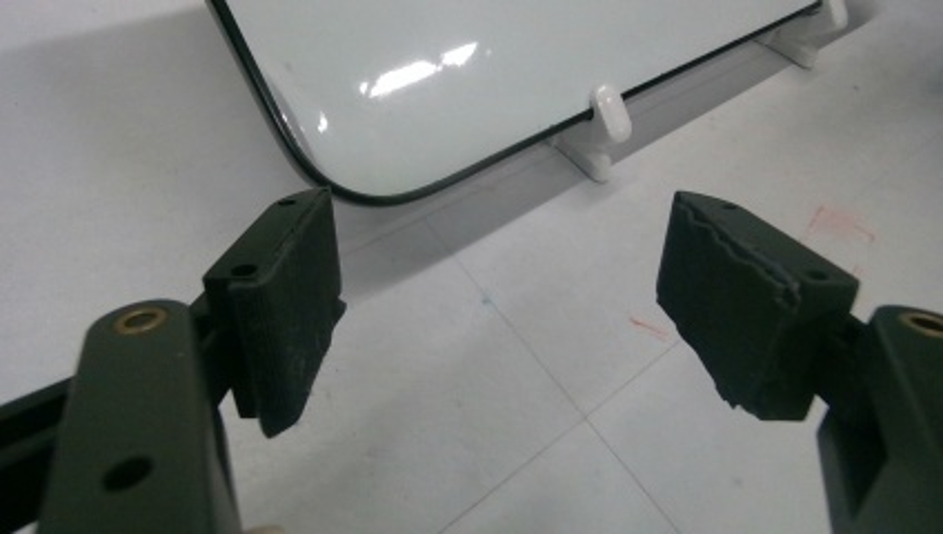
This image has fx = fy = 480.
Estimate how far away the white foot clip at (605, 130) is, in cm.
20.2
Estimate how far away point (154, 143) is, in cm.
19.3
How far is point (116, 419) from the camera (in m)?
0.06
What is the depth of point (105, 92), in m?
0.21
